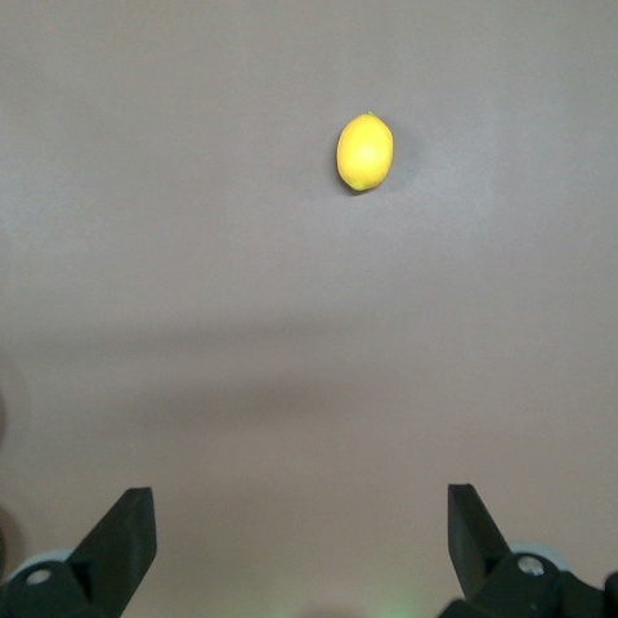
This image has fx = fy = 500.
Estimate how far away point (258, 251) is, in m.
0.62
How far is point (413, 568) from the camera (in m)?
0.68
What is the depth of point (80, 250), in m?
0.62
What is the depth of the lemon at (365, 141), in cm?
54.6
